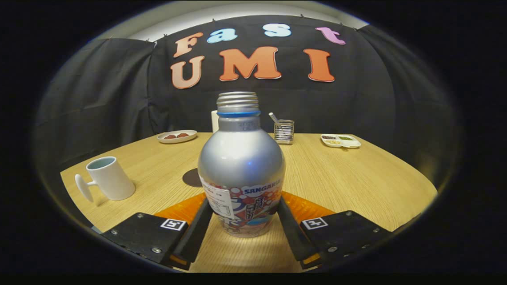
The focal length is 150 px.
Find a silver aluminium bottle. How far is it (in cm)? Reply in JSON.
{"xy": [241, 159], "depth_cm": 9.0}
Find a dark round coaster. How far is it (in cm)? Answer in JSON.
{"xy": [191, 178], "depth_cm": 32.0}
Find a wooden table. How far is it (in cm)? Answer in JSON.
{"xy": [343, 181], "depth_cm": 25.6}
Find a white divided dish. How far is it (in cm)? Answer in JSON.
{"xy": [341, 140], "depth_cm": 51.4}
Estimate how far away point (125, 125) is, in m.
0.822
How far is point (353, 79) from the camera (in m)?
0.660
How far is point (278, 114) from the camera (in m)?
0.892
